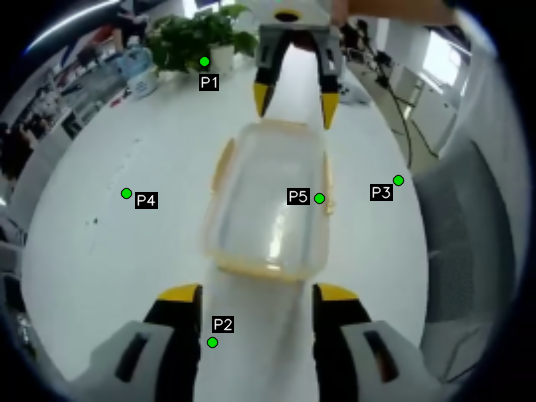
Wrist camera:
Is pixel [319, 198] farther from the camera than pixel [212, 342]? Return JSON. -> {"estimate": true}
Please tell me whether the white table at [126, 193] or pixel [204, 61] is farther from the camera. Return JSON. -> {"estimate": "pixel [204, 61]"}
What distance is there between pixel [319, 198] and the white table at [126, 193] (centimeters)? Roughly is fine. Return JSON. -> {"estimate_cm": 32}
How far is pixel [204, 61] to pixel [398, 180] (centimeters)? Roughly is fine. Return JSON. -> {"estimate_cm": 60}
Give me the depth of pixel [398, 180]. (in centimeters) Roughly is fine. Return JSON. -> {"estimate_cm": 26}
